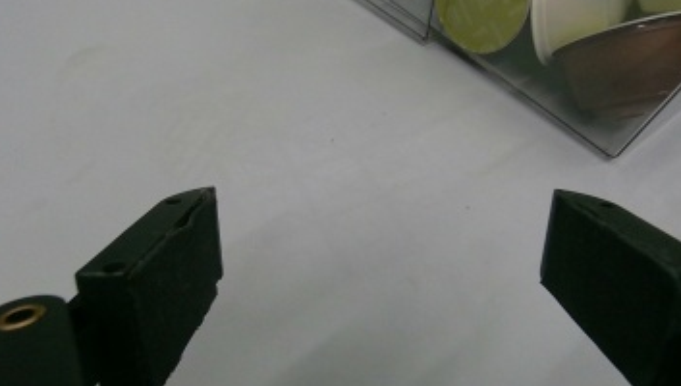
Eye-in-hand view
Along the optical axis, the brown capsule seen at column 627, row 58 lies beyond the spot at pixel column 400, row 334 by 3.6 cm.
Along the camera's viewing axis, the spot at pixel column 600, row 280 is 8.0 cm out.
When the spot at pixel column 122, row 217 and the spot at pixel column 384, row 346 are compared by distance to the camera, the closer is the spot at pixel column 384, row 346.
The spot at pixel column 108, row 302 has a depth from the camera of 6.5 cm.
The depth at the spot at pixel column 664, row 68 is 21.4 cm.
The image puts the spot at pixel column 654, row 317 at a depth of 6.8 cm.
